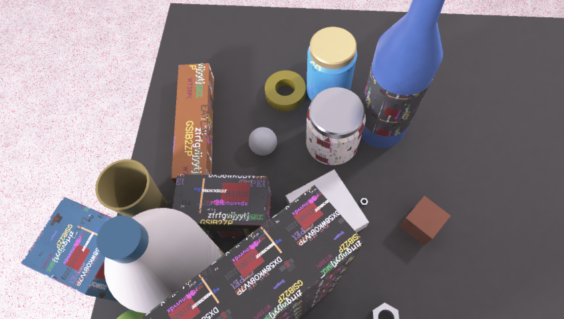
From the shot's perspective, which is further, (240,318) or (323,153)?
(323,153)

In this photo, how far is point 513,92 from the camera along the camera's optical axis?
66.6 centimetres

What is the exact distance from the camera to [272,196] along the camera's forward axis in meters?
0.612

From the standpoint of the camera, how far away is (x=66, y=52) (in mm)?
1784

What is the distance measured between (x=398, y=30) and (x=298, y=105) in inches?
9.80

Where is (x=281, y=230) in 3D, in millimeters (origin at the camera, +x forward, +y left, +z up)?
(299, 0, -51)

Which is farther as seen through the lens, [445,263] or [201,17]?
[201,17]

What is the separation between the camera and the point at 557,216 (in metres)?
0.583

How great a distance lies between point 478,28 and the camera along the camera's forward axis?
720 millimetres

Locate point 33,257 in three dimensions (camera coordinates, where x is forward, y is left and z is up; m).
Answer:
(0.384, 0.231, -0.091)

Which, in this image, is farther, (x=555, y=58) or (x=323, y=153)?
(x=555, y=58)

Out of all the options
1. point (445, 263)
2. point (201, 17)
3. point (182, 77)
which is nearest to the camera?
point (445, 263)

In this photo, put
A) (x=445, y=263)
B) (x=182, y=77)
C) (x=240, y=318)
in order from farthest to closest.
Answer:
1. (x=182, y=77)
2. (x=445, y=263)
3. (x=240, y=318)

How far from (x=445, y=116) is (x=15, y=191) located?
153.8 cm

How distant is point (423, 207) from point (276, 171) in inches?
8.53

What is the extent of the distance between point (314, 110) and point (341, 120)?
0.127 feet

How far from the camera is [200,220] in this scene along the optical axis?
52.5cm

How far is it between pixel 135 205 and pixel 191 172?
0.359 feet

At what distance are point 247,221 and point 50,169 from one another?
4.378 feet

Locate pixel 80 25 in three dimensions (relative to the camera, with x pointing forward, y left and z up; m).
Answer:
(1.842, 0.899, 0.597)

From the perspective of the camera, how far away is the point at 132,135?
5.280ft

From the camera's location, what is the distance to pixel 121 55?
1.766m

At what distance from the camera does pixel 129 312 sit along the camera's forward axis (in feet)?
1.660
